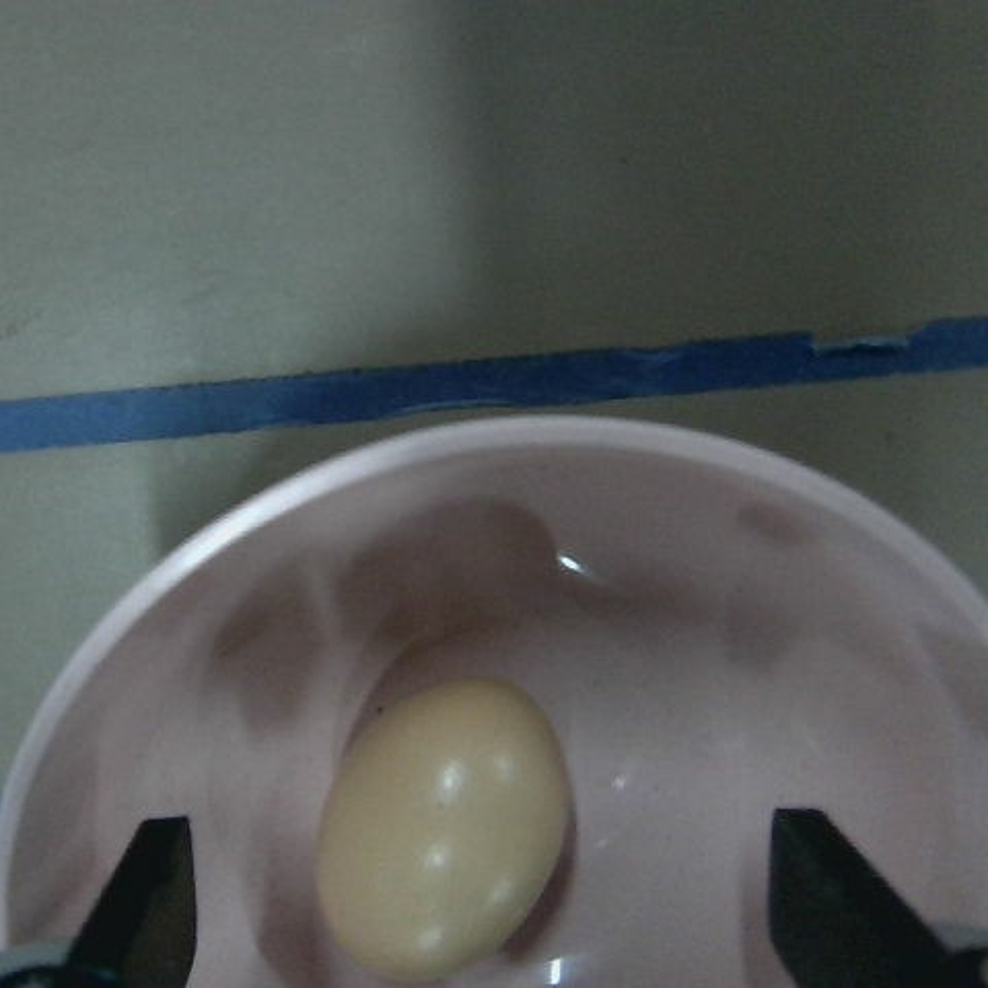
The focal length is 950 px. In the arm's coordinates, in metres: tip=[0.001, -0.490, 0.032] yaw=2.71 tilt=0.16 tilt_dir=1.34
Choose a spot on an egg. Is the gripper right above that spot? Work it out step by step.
Egg: at (447, 803)
Going straight down, the gripper lands at: (474, 839)
Error right in the picture ≈ -0.005 m
Error up in the picture ≈ 0.006 m
Picture right, in the arm's axes = (cos(yaw), sin(yaw)) = (cos(2.71), sin(2.71)) = (-0.908, 0.418)
Picture up, in the arm's axes = (-sin(yaw), cos(yaw)) = (-0.418, -0.908)
Move = error right × picture right + error up × picture up = -0.005 × (-0.908, 0.418) + 0.006 × (-0.418, -0.908) = (0.002, -0.008) m
Target = tip + move = (0.001, -0.490) + (0.002, -0.008) = (0.003, -0.498) m
Length of the move = √(0.002² + (-0.008)²) = 0.008 m
Lined up (within 0.02 m)? 0.008 < 0.02, so yes
